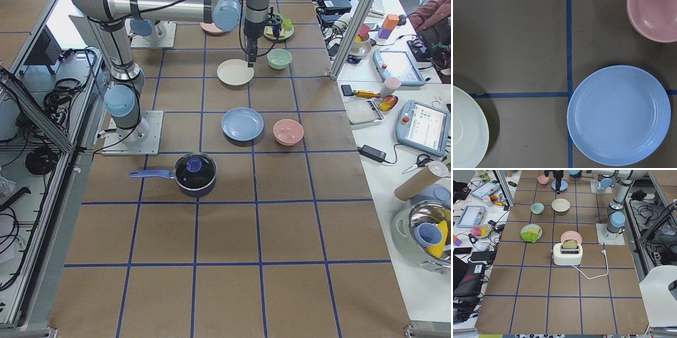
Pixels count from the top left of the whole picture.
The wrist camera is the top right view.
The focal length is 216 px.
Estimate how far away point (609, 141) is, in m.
0.455
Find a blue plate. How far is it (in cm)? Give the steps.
Pixel: (618, 115)
Edge pixels: (582, 153), (655, 78)
Span in the image = √((655 - 582)² + (153 - 78)²) = 105 px
Physical span ≈ 20.3 cm
Depth = focal length × physical span / span in the image = 216 × 20.3 / 105 = 41.8 cm
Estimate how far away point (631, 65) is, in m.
0.429
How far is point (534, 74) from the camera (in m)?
0.435
